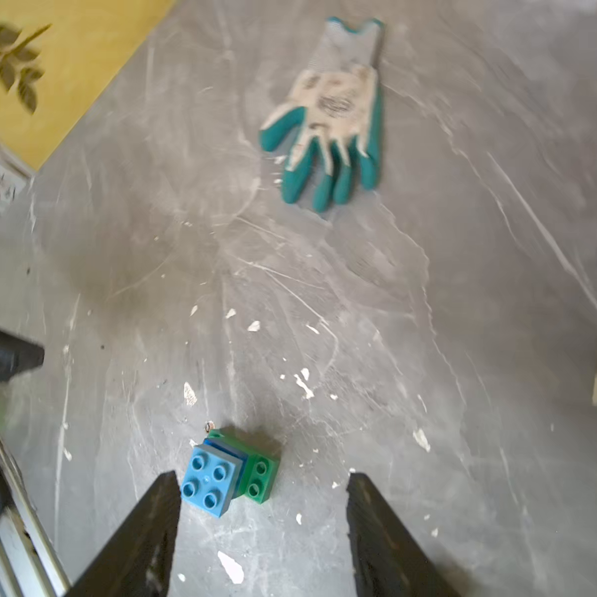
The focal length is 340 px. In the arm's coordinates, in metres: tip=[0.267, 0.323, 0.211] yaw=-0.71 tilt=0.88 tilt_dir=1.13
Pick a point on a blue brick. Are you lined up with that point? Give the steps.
Blue brick: at (213, 471)
Spot straight below the gripper: (333, 461)
Gap right in the image ≈ -0.073 m
Gap up in the image ≈ -0.004 m
Image right, in the arm's axes = (cos(yaw), sin(yaw)) = (cos(-0.71), sin(-0.71)) = (0.758, -0.652)
Image up, in the arm's axes = (-sin(yaw), cos(yaw)) = (0.652, 0.758)
Move = gap right × image right + gap up × image up = -0.073 × (0.758, -0.652) + (-0.004) × (0.652, 0.758) = (-0.058, 0.045) m
Goal = tip + move = (0.267, 0.323) + (-0.058, 0.045) = (0.209, 0.368) m
Distance to move = √((-0.058)² + 0.045²) = 0.073 m
Lined up (within 0.02 m)? 0.073 ≥ 0.02, so no
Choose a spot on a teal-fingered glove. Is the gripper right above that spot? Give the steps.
Teal-fingered glove: at (332, 102)
Spot straight below the gripper: (333, 461)
Gap right in the image ≈ 0.027 m
Gap up in the image ≈ 0.329 m
Image right, in the arm's axes = (cos(yaw), sin(yaw)) = (cos(-0.71), sin(-0.71)) = (0.758, -0.652)
Image up, in the arm's axes = (-sin(yaw), cos(yaw)) = (0.652, 0.758)
Move = gap right × image right + gap up × image up = 0.027 × (0.758, -0.652) + 0.329 × (0.652, 0.758) = (0.235, 0.232) m
Goal = tip + move = (0.267, 0.323) + (0.235, 0.232) = (0.502, 0.555) m
Distance to move = √(0.235² + 0.232²) = 0.330 m
Lined up (within 0.02 m)? 0.330 ≥ 0.02, so no
